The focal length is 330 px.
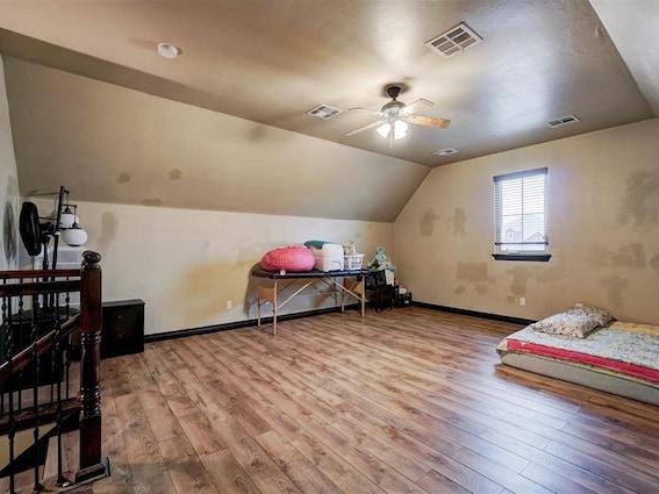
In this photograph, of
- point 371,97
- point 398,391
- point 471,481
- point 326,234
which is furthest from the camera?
point 326,234

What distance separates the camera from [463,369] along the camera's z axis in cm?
336

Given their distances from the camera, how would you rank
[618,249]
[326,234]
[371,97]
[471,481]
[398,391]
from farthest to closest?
[326,234] → [618,249] → [371,97] → [398,391] → [471,481]

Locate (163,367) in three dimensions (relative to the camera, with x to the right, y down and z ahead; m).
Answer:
(-1.74, 1.27, 3.49)

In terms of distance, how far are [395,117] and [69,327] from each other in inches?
122

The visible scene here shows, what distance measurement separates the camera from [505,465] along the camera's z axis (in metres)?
1.88

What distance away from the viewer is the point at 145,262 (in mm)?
4457

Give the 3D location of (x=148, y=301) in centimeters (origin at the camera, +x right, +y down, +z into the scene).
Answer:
(-242, 73, 445)

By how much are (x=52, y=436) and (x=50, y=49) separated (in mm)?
2874

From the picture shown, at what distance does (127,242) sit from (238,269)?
1546 millimetres

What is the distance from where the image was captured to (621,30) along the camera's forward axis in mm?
2149

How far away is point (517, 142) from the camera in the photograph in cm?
484

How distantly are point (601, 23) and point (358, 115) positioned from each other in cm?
227

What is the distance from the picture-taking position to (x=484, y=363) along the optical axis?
3514mm

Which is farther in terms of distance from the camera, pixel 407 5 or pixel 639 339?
pixel 639 339

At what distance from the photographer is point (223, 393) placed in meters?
2.87

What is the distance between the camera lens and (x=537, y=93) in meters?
3.25

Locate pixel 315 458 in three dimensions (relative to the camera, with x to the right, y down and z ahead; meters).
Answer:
(-0.08, 1.27, 1.98)

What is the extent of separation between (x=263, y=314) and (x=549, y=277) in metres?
4.50

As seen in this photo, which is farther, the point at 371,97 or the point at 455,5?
the point at 371,97

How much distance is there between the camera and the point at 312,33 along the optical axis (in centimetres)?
235

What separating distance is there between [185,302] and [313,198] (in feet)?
8.54
